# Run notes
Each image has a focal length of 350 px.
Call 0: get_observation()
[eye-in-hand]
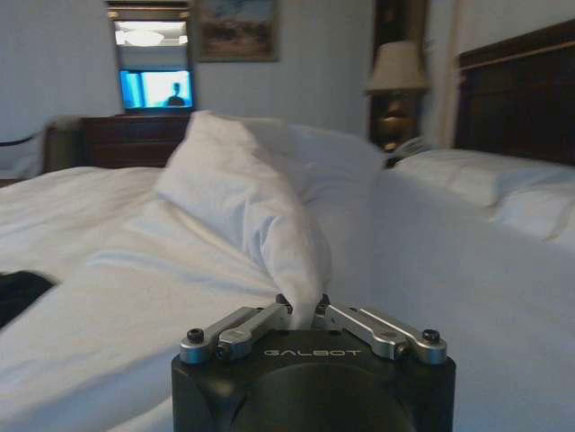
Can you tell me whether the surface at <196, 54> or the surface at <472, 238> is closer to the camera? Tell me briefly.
Pretty sure it's the surface at <472, 238>.
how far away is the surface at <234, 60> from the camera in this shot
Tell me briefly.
Approximately 3.45m.
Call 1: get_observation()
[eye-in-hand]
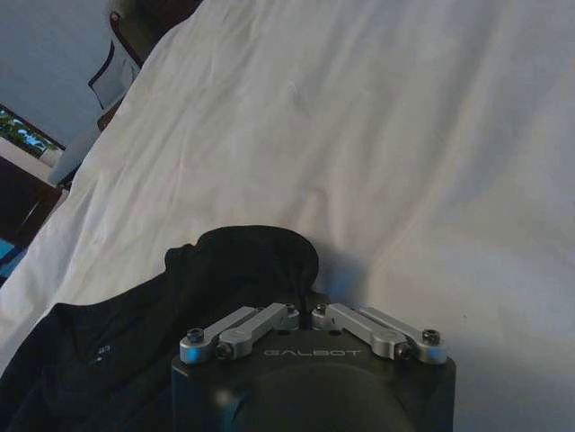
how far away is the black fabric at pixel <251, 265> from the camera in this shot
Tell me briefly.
Close to 0.24m.
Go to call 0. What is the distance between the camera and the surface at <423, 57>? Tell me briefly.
It's about 2.46m away.
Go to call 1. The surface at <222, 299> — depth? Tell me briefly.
Approximately 0.25m.
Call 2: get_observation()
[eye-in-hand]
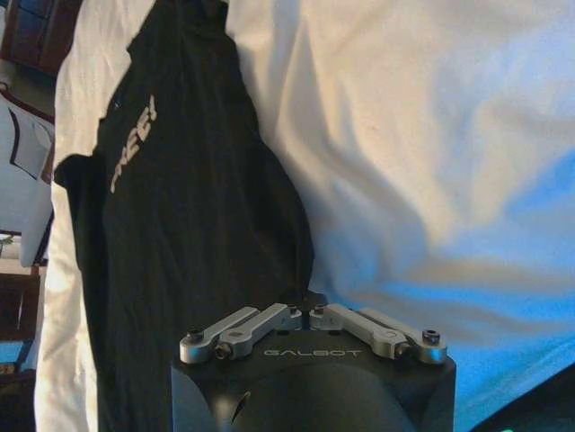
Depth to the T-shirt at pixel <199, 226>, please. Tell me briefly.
Maybe 0.36m.
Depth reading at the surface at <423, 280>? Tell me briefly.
0.21m, roughly.
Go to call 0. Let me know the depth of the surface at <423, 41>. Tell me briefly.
The camera is 2.45m from the surface at <423, 41>.
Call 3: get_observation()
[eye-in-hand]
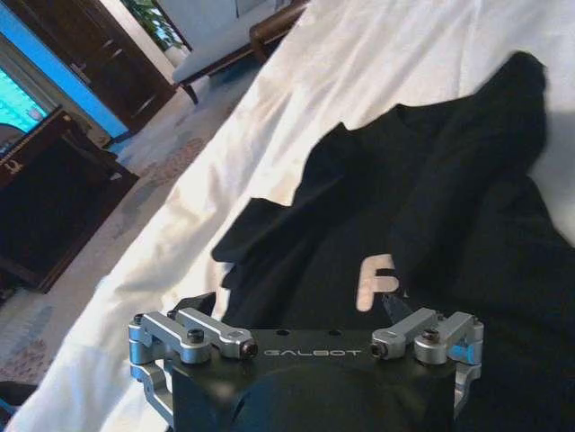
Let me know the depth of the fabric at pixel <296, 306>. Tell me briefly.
Roughly 0.31m.
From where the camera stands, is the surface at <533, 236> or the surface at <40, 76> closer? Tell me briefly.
The surface at <533, 236> is in front.
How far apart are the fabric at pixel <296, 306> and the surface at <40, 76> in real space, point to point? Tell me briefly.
4.81m or so.
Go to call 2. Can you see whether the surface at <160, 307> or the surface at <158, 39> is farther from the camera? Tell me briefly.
The surface at <158, 39> sits farther back.
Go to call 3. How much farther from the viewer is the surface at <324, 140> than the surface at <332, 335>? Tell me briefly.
Around 0.21m deeper.
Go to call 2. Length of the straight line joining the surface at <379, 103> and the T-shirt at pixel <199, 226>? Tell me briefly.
Close to 0.21m.
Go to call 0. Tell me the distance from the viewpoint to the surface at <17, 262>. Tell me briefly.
Roughly 0.65m.
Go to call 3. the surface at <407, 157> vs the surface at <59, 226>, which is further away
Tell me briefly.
The surface at <59, 226>, I'd say.
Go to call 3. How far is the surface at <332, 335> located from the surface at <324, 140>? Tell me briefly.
Estimated: 0.24m.
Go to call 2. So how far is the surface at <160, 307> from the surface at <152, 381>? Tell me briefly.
Around 0.08m.
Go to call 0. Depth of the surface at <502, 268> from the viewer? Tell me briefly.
Close to 0.70m.
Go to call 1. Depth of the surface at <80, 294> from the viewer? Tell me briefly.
0.44m from the camera.
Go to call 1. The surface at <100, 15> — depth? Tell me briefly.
I'd estimate 3.05m.
